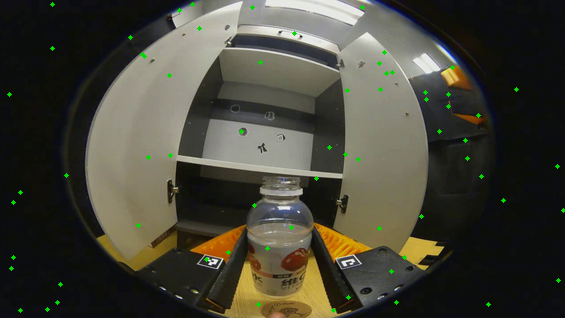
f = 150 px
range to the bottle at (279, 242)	4 in.
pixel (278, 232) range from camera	4 in.
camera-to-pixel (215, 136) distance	21 in.
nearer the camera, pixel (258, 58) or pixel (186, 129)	Pixel (186, 129).
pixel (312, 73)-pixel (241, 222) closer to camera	Pixel (241, 222).
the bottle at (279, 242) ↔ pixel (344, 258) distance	2 in.
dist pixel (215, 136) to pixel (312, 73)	19 in.
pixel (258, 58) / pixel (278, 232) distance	22 in.
